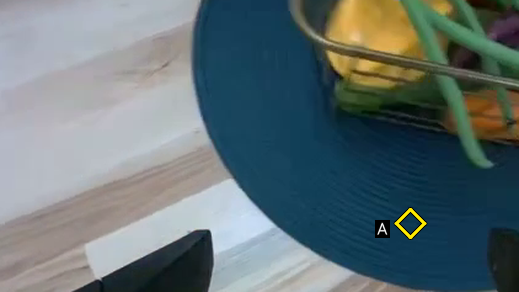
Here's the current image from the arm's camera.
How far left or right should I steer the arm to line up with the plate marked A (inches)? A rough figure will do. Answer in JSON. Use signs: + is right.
{"right_in": 2}
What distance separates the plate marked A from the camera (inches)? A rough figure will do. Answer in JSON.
{"answer_in": 11}
